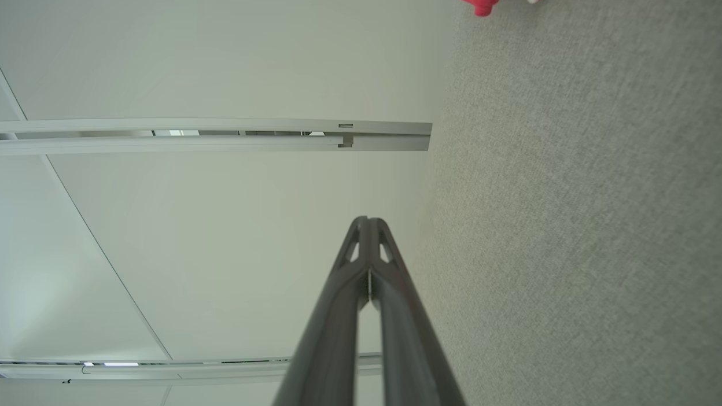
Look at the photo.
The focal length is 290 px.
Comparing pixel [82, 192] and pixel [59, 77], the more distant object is pixel [82, 192].
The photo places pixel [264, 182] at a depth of 751 mm.
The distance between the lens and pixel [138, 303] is 951 mm.
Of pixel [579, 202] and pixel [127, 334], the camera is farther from pixel [127, 334].
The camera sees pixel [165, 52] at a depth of 598 mm.
